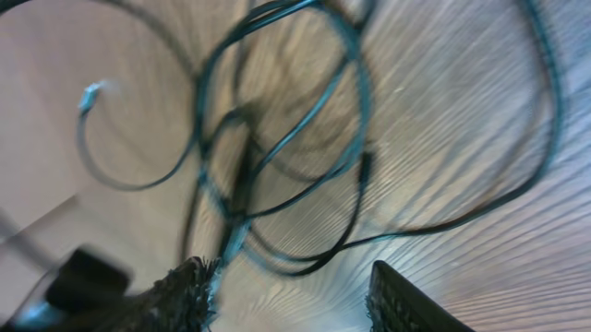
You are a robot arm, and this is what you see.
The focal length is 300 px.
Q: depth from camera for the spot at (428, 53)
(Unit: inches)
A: Approx. 6.2 in
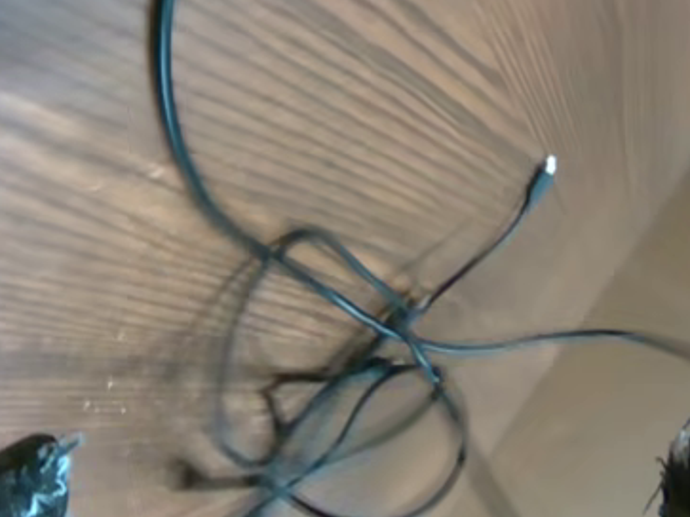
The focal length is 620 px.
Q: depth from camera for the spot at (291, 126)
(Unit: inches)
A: Approx. 9.0 in
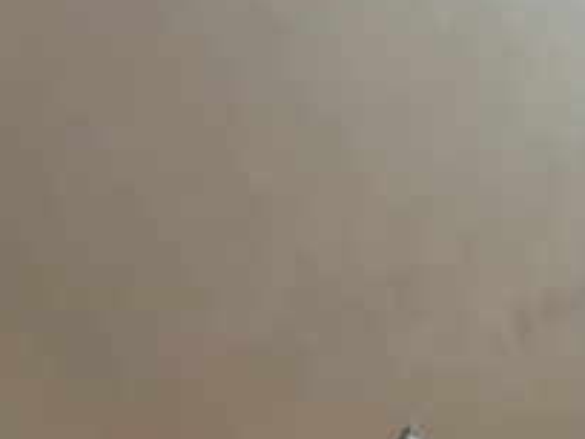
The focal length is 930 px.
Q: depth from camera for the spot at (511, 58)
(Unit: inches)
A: Approx. 25.5 in
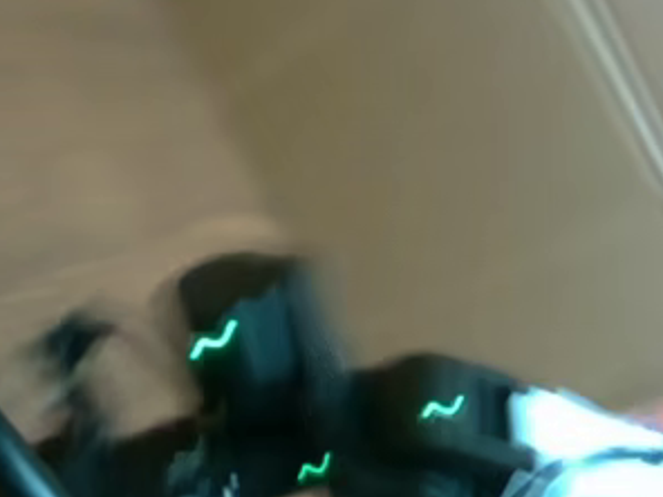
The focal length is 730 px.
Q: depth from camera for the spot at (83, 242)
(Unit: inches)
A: Approx. 24.8 in
